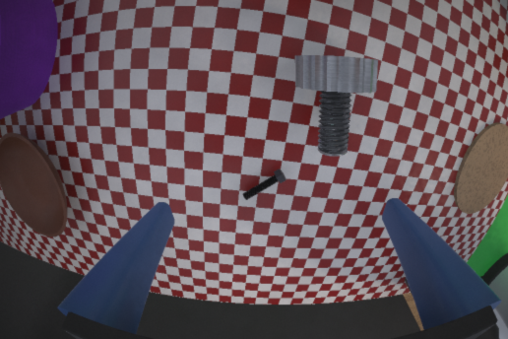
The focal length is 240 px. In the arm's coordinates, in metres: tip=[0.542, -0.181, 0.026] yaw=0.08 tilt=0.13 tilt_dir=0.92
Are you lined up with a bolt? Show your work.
Bolt: pixel (265, 183)
Where the gripper would land: (269, 158)
Gap right in the image ≈ -0.004 m
Gap up in the image ≈ -0.015 m
Image right, in the arm's axes = (cos(yaw), sin(yaw)) = (cos(0.08), sin(0.08)) = (0.997, 0.080)
Image up, in the arm's axes = (-sin(yaw), cos(yaw)) = (-0.080, 0.997)
Move = gap right × image right + gap up × image up = -0.004 × (0.997, 0.080) + (-0.015) × (-0.080, 0.997) = (-0.003, -0.015) m
Goal = tip + move = (0.542, -0.181) + (-0.003, -0.015) = (0.539, -0.196) m
Distance to move = √((-0.003)² + (-0.015)²) = 0.015 m
Lined up (within 0.02 m)? 0.015 < 0.02, so yes
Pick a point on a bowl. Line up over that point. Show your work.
Bowl: pixel (31, 184)
Where the gripper would land: (269, 158)
Gap right in the image ≈ -0.202 m
Gap up in the image ≈ -0.004 m
Image right, in the arm's axes = (cos(yaw), sin(yaw)) = (cos(0.08), sin(0.08)) = (0.997, 0.080)
Image up, in the arm's axes = (-sin(yaw), cos(yaw)) = (-0.080, 0.997)
Move = gap right × image right + gap up × image up = -0.202 × (0.997, 0.080) + (-0.004) × (-0.080, 0.997) = (-0.201, -0.020) m
Goal = tip + move = (0.542, -0.181) + (-0.201, -0.020) = (0.341, -0.201) m
Distance to move = √((-0.201)² + (-0.020)²) = 0.202 m
Already lined up (within 0.02 m)? 0.202 ≥ 0.02, so no
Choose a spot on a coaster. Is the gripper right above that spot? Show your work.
Coaster: pixel (484, 168)
Where the gripper would land: (269, 158)
Gap right in the image ≈ 0.190 m
Gap up in the image ≈ -0.014 m
Image right, in the arm's axes = (cos(yaw), sin(yaw)) = (cos(0.08), sin(0.08)) = (0.997, 0.080)
Image up, in the arm's axes = (-sin(yaw), cos(yaw)) = (-0.080, 0.997)
Move = gap right × image right + gap up × image up = 0.190 × (0.997, 0.080) + (-0.014) × (-0.080, 0.997) = (0.191, 0.001) m
Goal = tip + move = (0.542, -0.181) + (0.191, 0.001) = (0.733, -0.180) m
Distance to move = √(0.191² + 0.001²) = 0.191 m
Lined up (within 0.02 m)? 0.191 ≥ 0.02, so no
